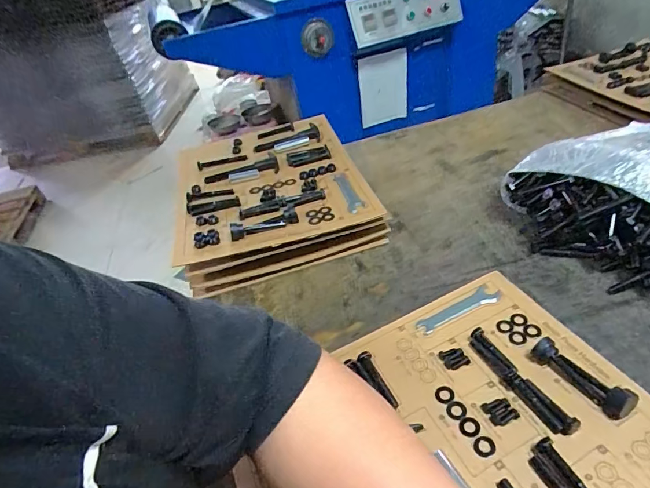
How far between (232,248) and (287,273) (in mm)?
87

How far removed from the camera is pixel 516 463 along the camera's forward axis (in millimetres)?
360

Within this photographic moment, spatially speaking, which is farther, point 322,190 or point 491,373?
point 322,190

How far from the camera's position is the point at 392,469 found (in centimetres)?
25.4

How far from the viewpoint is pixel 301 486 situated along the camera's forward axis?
261 millimetres

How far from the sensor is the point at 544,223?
21.87 inches

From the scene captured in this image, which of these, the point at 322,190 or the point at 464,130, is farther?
the point at 464,130

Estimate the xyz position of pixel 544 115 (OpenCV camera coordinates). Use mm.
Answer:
(484, -284, 885)

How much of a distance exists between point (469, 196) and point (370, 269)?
0.800ft

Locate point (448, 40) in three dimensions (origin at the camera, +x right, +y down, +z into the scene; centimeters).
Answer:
(52.1, -86.0, 173.2)

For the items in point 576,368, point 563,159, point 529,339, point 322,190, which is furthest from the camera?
point 322,190

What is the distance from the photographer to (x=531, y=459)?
35.8 cm

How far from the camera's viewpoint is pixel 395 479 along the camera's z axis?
0.822ft

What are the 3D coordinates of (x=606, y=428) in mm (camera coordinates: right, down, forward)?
(261, 171, 367)

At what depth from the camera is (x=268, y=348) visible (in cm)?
28.8

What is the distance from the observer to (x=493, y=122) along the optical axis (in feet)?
3.009

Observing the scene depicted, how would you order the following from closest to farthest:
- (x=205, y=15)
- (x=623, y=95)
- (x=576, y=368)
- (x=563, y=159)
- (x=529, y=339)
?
(x=576, y=368) < (x=529, y=339) < (x=563, y=159) < (x=623, y=95) < (x=205, y=15)

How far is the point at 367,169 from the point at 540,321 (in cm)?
49.1

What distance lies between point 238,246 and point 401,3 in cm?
133.2

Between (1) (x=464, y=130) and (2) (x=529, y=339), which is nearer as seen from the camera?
(2) (x=529, y=339)

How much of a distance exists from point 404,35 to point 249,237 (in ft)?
4.407

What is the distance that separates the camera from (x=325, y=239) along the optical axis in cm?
61.5

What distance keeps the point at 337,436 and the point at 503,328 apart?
0.963ft
